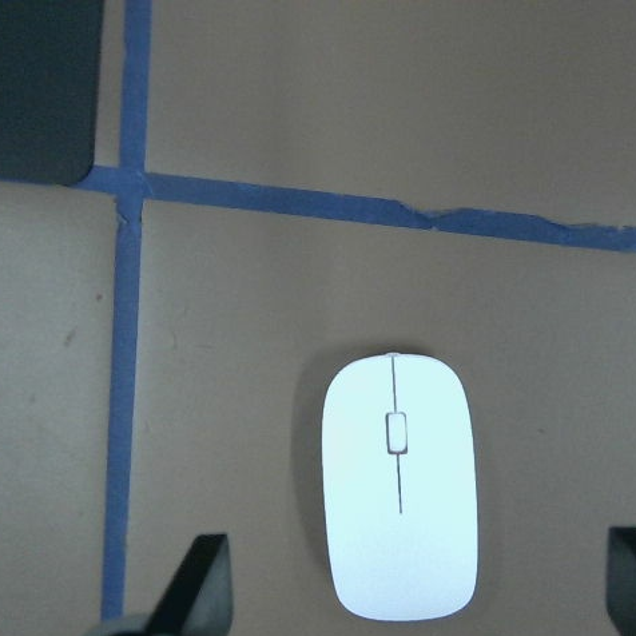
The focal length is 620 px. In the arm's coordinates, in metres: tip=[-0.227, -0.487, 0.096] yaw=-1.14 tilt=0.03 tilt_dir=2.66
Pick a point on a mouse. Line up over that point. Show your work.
Mouse: pixel (397, 433)
Spot straight below the gripper: (406, 449)
Offset right in the image ≈ -0.003 m
Offset up in the image ≈ 0.006 m
Image right, in the arm's axes = (cos(yaw), sin(yaw)) = (cos(-1.14), sin(-1.14)) = (0.418, -0.909)
Image up, in the arm's axes = (-sin(yaw), cos(yaw)) = (0.909, 0.418)
Move = offset right × image right + offset up × image up = -0.003 × (0.418, -0.909) + 0.006 × (0.909, 0.418) = (0.004, 0.005) m
Target = tip + move = (-0.227, -0.487) + (0.004, 0.005) = (-0.223, -0.482) m
Length of the move = √(0.004² + 0.005²) = 0.006 m
Lined up before moving (within 0.02 m)? 0.006 < 0.02, so yes
